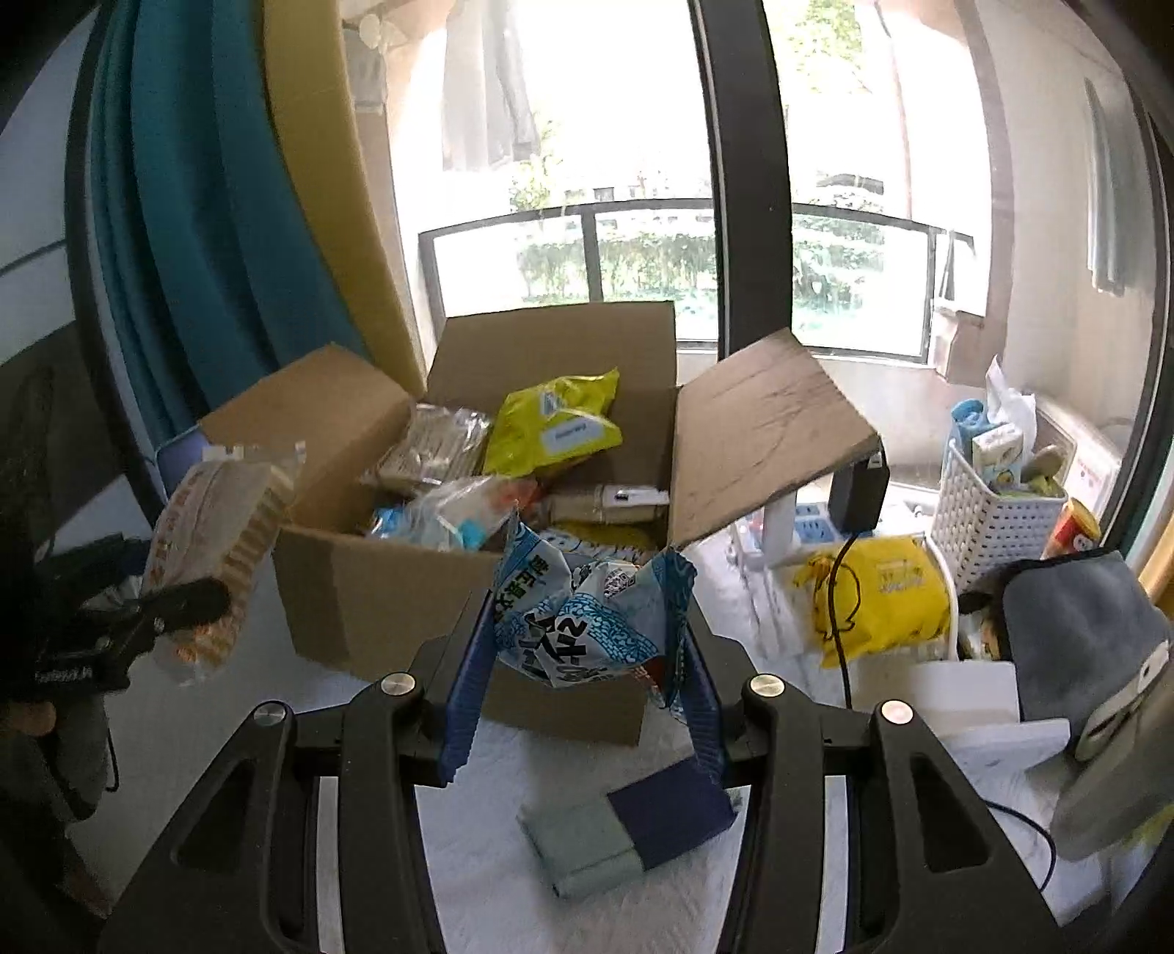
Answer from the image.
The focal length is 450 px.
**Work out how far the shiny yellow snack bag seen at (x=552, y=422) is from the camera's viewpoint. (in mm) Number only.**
345

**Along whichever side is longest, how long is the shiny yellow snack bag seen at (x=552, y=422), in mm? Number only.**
108

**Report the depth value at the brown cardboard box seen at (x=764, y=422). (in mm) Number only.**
250

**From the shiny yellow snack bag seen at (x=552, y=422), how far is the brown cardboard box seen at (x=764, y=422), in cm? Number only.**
16.1

